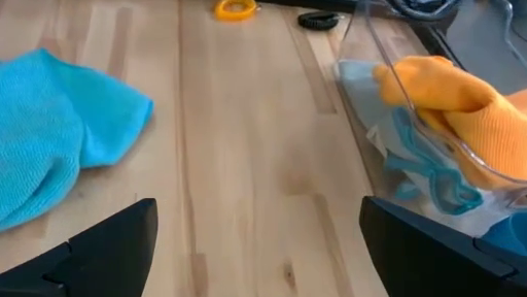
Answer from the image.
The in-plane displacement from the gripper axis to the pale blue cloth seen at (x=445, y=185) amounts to 145 millimeters to the right and 50 millimeters down.
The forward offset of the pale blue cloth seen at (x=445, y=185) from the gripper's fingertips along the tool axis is 129 millimeters.
